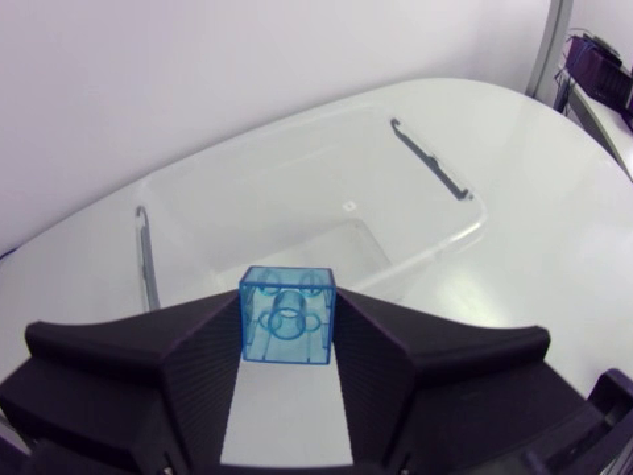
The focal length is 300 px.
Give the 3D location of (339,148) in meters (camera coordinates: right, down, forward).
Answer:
(0.044, -0.161, 0.527)

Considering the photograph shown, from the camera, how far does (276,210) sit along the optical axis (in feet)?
1.481

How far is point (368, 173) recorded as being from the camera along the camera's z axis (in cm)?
49.1

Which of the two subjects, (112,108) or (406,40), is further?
(406,40)

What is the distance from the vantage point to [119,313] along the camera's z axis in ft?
1.166

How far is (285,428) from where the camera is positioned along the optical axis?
0.936ft

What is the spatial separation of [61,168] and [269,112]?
0.434 m

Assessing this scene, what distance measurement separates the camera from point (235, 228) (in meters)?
0.435

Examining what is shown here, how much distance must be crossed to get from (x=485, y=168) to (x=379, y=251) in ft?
0.970

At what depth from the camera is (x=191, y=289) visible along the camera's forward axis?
38.0 centimetres

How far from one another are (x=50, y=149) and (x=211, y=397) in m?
0.549

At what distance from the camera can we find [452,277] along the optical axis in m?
0.380

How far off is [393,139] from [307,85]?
209mm

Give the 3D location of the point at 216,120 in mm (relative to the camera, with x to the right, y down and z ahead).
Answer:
(-189, -223, 519)

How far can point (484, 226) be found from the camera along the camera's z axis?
0.427 m

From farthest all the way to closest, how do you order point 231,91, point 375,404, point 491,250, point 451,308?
1. point 231,91
2. point 491,250
3. point 451,308
4. point 375,404

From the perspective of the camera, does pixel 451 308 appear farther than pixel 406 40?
No

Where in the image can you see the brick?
(288, 314)
